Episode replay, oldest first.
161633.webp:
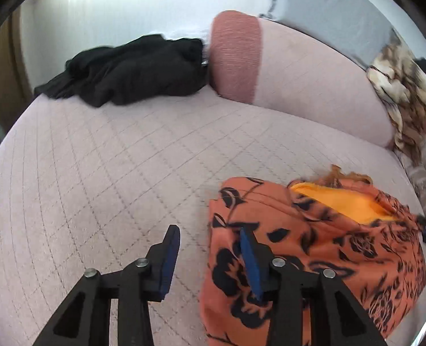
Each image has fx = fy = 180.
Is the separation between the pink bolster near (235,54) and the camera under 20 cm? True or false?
False.
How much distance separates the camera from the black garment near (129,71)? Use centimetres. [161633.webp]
Somewhere near 24.2 cm.
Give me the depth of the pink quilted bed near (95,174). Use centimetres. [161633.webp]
It's about 17.7 cm away.
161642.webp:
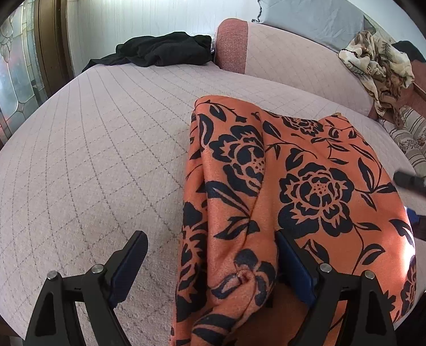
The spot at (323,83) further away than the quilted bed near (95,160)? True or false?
True.
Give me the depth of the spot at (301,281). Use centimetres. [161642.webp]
Estimated at 6.5 cm.
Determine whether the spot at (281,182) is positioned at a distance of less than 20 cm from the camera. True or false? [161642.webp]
True.
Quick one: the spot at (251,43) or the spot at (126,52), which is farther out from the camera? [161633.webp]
The spot at (251,43) is more distant.
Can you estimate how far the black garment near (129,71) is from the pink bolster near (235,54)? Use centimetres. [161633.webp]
roughly 23.5 cm
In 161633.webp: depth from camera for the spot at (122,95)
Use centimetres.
I'd say 26.3 cm.
